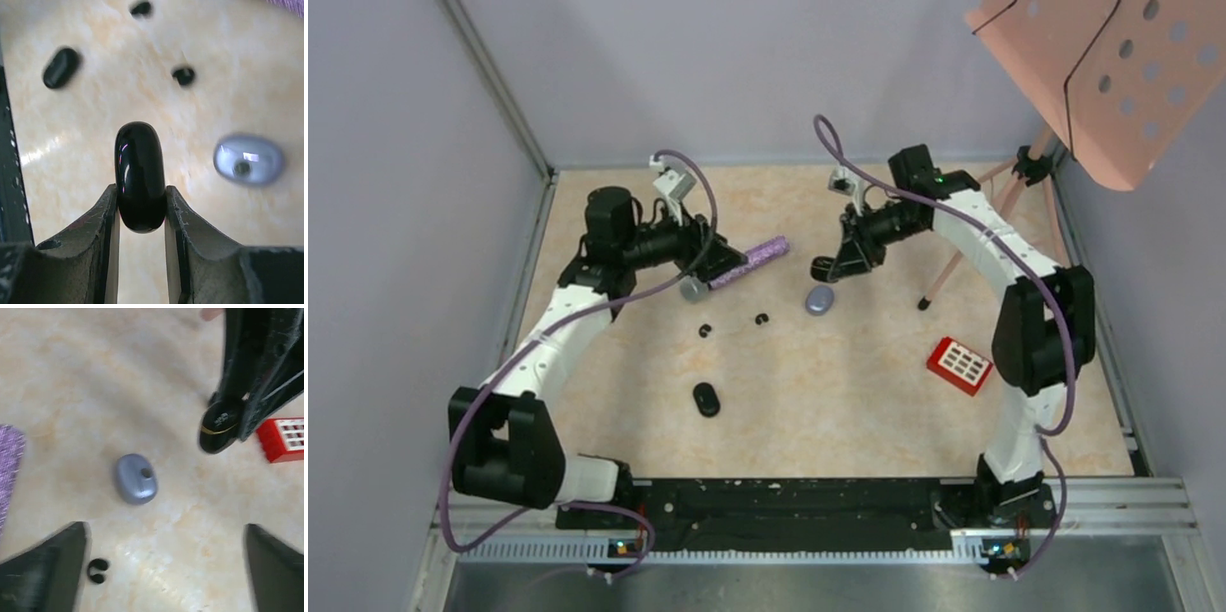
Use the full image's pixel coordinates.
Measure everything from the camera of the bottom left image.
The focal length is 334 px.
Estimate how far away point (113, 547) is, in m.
0.377
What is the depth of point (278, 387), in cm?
27.0
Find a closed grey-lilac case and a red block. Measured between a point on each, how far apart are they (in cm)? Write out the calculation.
Closed grey-lilac case: at (135, 479), depth ≈ 39.2 cm
Red block: at (292, 438), depth ≈ 52.1 cm
Offset in the image plane ≈ 24.4 cm
Depth offset = 52.1 − 39.2 = 12.9 cm
Straight-line distance = √(offset in the image plane² + depth offset²) = √(24.4² + 12.9²) = 27.6 cm
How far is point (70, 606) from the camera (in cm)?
12.7
